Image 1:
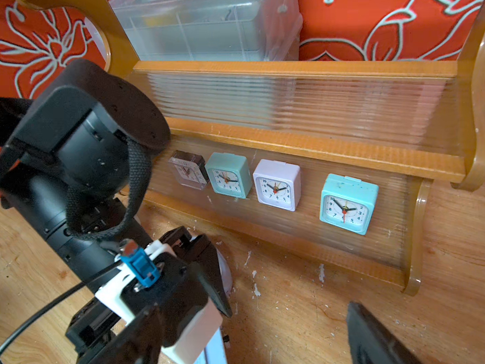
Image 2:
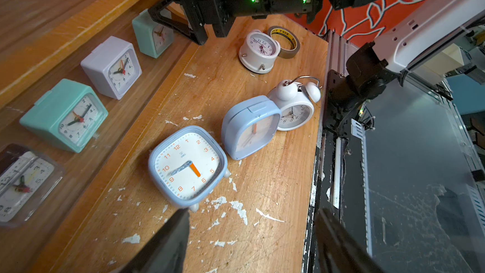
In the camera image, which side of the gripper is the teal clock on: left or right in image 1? right
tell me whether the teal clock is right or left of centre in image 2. left
